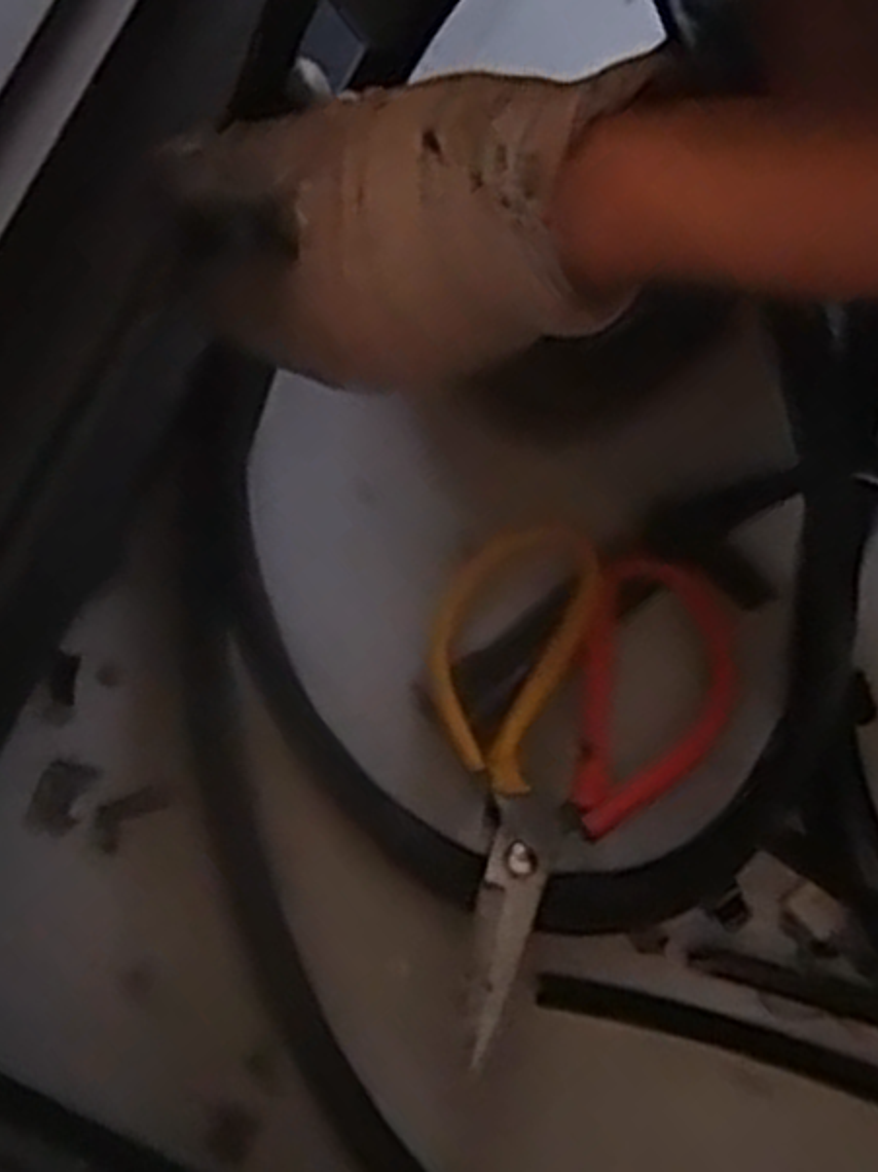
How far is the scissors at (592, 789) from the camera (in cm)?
49.8
